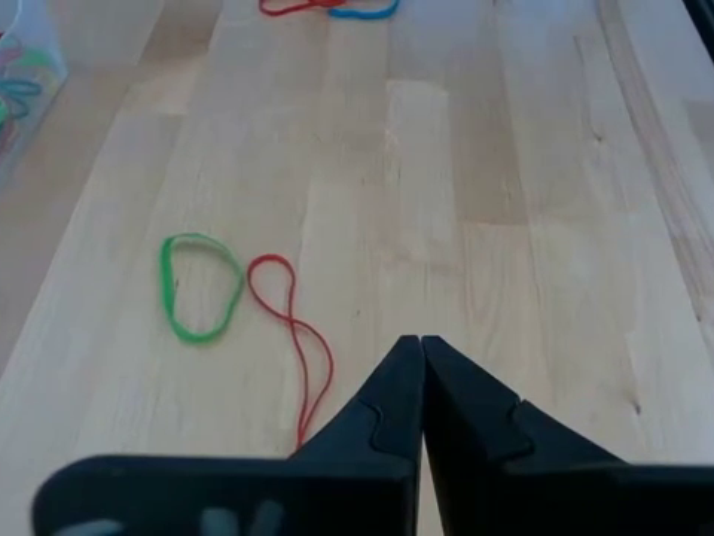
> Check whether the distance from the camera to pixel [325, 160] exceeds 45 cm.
no
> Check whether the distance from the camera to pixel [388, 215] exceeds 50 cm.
no
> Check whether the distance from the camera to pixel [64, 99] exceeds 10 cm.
yes
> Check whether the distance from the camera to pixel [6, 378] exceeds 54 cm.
no
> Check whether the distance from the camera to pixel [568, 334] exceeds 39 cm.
no
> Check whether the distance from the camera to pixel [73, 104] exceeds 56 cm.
no
